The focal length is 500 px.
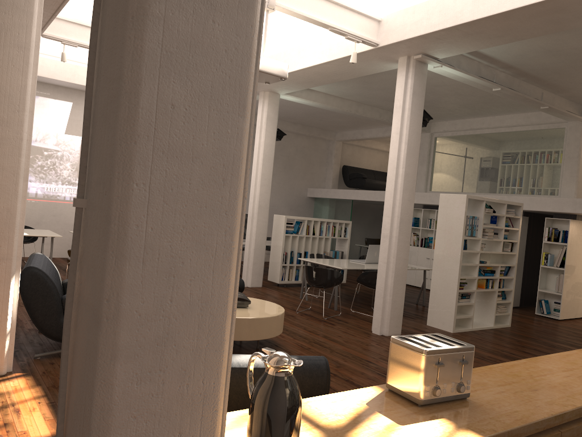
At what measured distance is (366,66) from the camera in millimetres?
9834

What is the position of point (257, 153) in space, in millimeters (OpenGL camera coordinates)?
(-862, 1658, -12842)

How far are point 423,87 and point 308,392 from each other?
7127 mm

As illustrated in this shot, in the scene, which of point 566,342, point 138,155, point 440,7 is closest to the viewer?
point 138,155

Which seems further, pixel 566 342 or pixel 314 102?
pixel 314 102

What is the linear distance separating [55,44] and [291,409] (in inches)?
607

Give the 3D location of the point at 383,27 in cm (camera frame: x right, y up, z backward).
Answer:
(156, 322, -851)

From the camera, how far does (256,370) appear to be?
10.5ft

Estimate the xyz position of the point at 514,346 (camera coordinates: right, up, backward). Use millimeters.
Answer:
(4062, -2328, -9153)

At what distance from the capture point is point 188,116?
146 centimetres

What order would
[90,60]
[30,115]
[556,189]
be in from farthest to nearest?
[556,189] > [30,115] > [90,60]

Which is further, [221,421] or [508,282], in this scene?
[508,282]

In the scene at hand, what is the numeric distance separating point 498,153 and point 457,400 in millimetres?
13290

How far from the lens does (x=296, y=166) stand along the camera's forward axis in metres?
19.7

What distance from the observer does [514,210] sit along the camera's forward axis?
10.8 meters

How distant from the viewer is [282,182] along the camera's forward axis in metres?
19.4

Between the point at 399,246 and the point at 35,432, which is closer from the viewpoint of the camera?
the point at 35,432

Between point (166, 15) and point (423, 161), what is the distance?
16.0 metres

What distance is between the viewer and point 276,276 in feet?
43.8

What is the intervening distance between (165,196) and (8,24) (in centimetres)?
504

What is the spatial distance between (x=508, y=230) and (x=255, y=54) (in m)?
10.4

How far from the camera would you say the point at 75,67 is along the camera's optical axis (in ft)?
45.8

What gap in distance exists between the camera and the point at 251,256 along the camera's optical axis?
1286 cm
